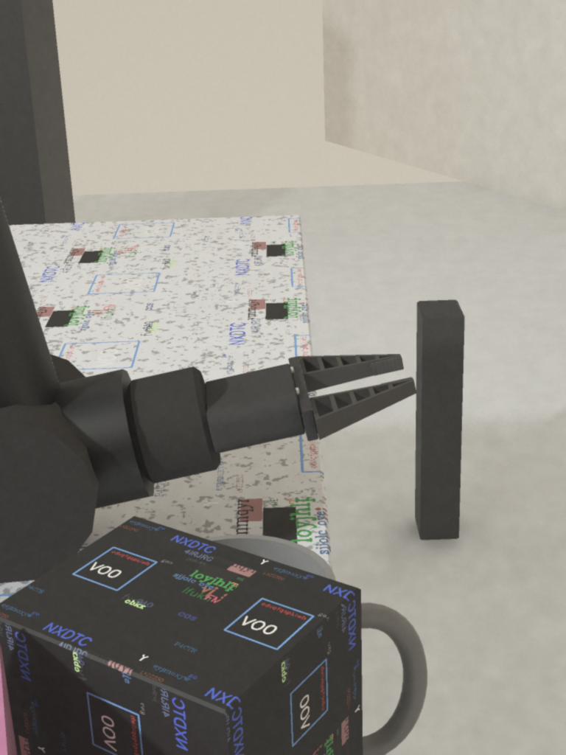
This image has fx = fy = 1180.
Query: Camera-to-surface at (282, 554) range? I need it in cm. Round it.
Result: 48
Query: Tell me the distance from the camera to the surface at (100, 517). I need it in cm. Round it.
Result: 73
Query: Figure out whether the surface at (474, 477) or the surface at (535, 724) is nearer the camera.
Result: surface at (535, 724)
Query: the depth at the surface at (473, 431)? I need it in cm. Round it.
Result: 254
Query: Depth to the surface at (345, 646), please. I need it in cm. Round it.
Result: 34
